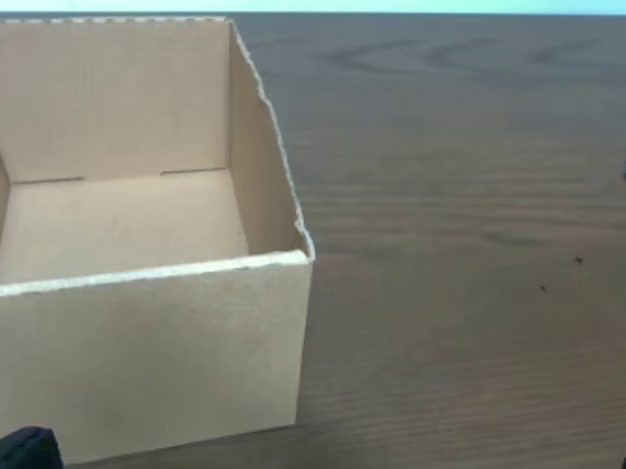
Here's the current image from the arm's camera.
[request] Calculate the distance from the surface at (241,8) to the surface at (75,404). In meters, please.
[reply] 0.468 m
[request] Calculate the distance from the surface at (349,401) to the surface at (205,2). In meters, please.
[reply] 0.442 m
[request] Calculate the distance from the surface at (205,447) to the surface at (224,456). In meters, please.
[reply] 0.009 m
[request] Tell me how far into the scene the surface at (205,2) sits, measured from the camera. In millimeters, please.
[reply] 578 mm
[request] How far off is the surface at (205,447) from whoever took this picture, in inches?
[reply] 9.7 in
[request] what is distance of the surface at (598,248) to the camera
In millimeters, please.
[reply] 361 mm
